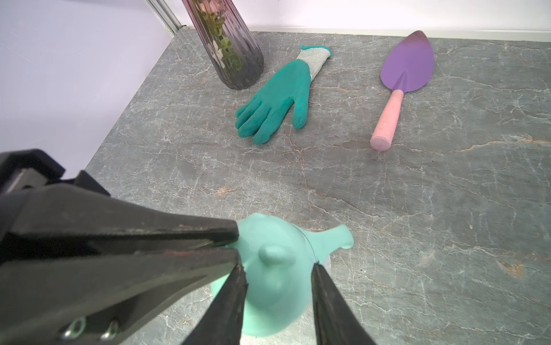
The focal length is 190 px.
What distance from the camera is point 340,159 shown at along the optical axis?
0.985ft

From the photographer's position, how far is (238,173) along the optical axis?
0.347 m

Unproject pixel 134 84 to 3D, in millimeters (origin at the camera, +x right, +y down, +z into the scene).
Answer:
(-425, -231, 575)

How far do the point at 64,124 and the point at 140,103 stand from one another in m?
0.171

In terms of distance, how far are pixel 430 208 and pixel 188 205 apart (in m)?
0.374

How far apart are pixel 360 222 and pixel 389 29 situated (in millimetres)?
334

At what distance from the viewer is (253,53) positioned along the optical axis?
1.244 ft

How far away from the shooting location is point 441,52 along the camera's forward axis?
0.312 meters

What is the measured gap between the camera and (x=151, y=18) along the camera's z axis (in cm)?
56.7

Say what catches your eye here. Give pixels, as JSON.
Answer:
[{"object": "mint cap", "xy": [269, 230]}]

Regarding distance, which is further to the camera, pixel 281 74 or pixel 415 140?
pixel 281 74

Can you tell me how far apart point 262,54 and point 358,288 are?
423mm

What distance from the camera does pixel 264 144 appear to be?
1.156 ft

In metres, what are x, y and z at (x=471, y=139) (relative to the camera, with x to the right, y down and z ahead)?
(0.259, -0.035, 0.256)

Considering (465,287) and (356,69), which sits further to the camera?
(356,69)

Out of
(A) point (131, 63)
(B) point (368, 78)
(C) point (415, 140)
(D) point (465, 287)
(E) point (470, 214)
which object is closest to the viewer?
(D) point (465, 287)

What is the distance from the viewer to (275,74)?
0.389 meters

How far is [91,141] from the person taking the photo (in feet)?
1.713
